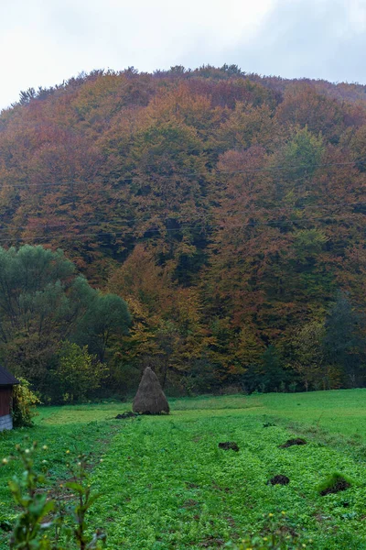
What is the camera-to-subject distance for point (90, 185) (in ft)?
181

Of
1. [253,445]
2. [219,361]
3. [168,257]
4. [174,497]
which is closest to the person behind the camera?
[174,497]

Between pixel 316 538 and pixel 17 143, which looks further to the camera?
pixel 17 143

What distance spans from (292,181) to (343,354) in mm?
18321

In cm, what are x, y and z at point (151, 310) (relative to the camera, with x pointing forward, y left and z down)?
(4619, 256, 286)

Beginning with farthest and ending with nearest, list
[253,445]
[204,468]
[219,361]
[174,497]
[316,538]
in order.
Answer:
1. [219,361]
2. [253,445]
3. [204,468]
4. [174,497]
5. [316,538]

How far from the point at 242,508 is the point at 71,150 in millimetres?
52014

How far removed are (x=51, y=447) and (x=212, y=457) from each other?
4.14m

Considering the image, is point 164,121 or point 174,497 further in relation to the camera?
point 164,121

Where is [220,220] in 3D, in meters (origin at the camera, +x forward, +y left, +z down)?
(52.97, -3.45, -5.07)

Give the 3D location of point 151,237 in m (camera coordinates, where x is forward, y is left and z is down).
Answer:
(55.97, 3.11, -3.65)

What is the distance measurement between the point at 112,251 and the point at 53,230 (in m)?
6.41

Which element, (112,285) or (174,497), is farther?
(112,285)

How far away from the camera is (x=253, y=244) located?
49.5m

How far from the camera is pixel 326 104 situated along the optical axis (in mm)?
62438

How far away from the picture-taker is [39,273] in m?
39.2

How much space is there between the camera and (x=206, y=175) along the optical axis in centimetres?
5803

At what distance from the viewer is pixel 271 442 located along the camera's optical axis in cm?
1548

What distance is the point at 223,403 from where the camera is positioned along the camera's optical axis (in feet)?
111

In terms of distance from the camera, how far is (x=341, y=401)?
30.1 metres

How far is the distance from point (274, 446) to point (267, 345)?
111 ft

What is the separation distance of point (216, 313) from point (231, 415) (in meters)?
24.7

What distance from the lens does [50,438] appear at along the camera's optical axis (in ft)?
53.5
